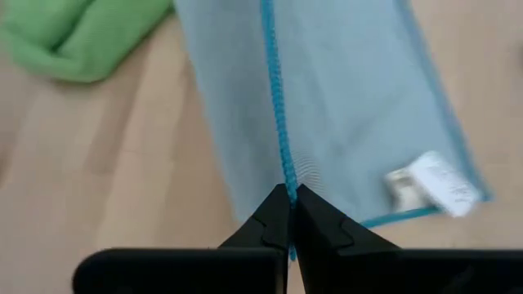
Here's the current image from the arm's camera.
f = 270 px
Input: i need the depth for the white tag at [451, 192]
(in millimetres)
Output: about 215 mm
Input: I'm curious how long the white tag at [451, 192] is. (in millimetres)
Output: about 57 mm
